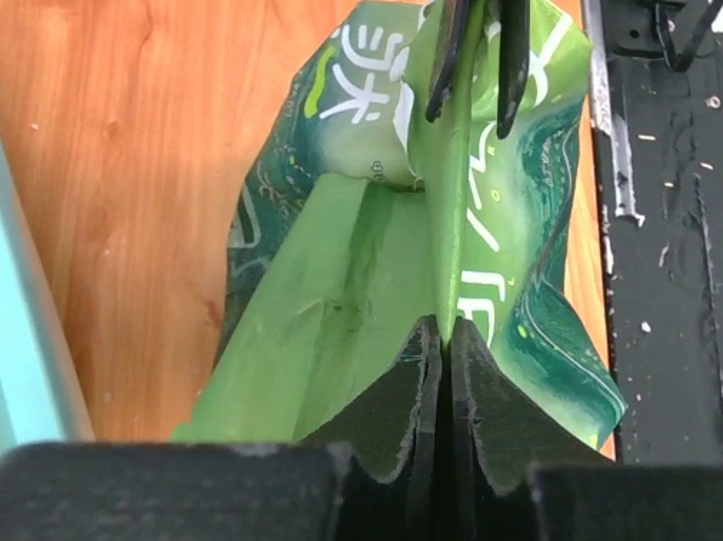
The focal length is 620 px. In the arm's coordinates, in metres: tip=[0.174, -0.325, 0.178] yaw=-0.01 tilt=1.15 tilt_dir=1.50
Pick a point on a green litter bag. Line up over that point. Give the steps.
Green litter bag: pixel (400, 226)
Going straight down, the gripper lands at: (397, 378)
Offset right in the picture ~ -0.010 m
Offset up in the picture ~ 0.032 m
Picture right, in the arm's axes = (cos(yaw), sin(yaw)) = (cos(-0.01), sin(-0.01)) = (1.000, -0.010)
Picture up, in the arm's axes = (-sin(yaw), cos(yaw)) = (0.010, 1.000)
Move = offset right * picture right + offset up * picture up = -0.010 * (1.000, -0.010) + 0.032 * (0.010, 1.000) = (-0.010, 0.032) m
New position = tip + move = (0.174, -0.325) + (-0.010, 0.032) = (0.164, -0.293) m
Distance to move = sqrt((-0.010)**2 + 0.032**2) = 0.034 m
Already lined up (within 0.02 m)? 0.034 >= 0.02, so no
